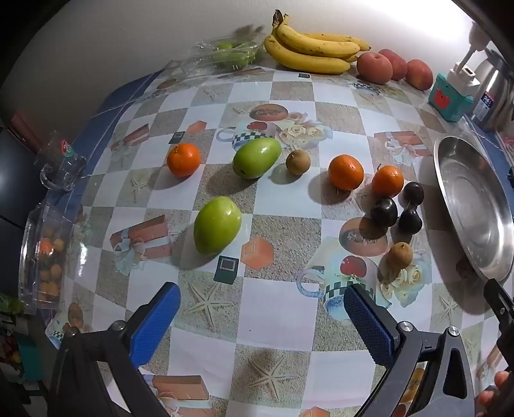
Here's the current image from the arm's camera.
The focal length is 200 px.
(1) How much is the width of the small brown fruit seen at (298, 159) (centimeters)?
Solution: 2.5
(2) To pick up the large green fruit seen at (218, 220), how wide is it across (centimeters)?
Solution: 4.9
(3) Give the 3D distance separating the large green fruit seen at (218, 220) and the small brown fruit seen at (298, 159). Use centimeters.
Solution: 9.7
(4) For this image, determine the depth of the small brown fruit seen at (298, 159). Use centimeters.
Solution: 18.3
